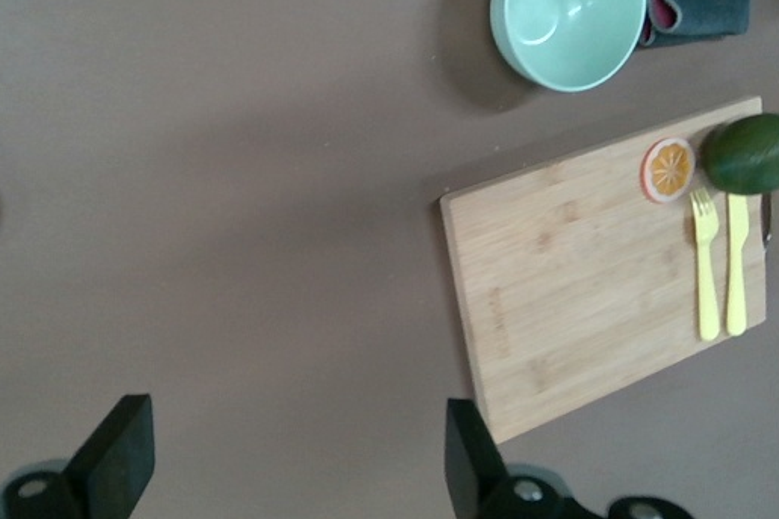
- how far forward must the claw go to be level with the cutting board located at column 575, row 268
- approximately 345 millimetres
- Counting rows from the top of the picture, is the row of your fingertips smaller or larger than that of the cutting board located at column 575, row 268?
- larger
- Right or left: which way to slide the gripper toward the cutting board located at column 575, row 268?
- right
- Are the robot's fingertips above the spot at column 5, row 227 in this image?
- no
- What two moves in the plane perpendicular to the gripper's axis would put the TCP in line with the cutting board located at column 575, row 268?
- 219 millimetres right, 35 millimetres down
